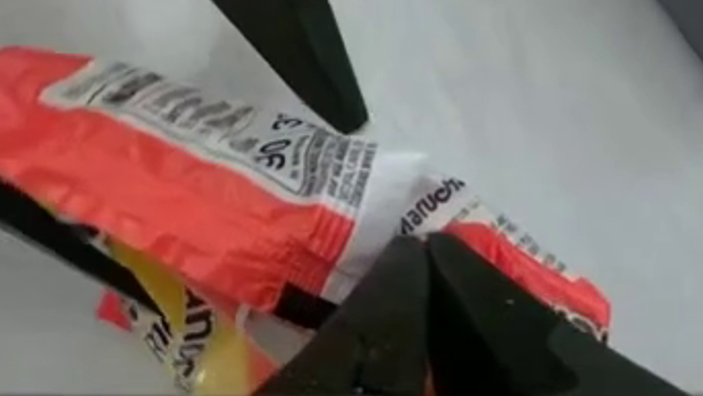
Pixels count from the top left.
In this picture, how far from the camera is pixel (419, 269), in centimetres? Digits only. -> 9.0
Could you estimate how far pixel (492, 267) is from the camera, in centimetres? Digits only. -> 9.1
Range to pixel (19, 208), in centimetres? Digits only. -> 11.9
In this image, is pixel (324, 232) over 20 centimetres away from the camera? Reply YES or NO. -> NO.
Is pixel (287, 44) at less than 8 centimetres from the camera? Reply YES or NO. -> NO.
